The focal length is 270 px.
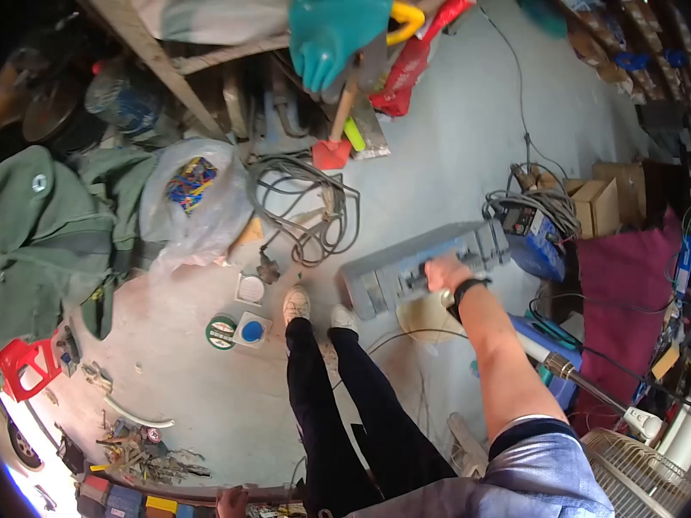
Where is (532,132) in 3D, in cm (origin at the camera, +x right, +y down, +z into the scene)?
(92.0, -64.3, 96.9)

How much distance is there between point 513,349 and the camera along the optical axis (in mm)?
253

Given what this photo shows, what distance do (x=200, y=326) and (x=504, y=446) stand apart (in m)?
0.92

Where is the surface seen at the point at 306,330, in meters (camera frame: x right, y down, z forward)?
(-0.123, 0.218, 0.793)

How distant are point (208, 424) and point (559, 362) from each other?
1.30 meters

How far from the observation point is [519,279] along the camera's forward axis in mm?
1106

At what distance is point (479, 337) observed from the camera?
0.31m

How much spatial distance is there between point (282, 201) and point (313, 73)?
490mm

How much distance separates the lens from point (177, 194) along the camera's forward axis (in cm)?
52.9

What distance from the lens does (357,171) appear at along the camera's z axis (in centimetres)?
83.1

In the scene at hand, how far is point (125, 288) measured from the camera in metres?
0.69

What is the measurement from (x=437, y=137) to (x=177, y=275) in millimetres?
1026

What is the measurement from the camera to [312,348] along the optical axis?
744 millimetres

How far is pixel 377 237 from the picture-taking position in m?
0.89

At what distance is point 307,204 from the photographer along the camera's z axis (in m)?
0.82

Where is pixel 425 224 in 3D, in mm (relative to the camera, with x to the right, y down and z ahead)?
(288, -124, 930)

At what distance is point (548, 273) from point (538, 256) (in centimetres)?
13.4

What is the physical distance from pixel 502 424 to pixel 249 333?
0.79 m
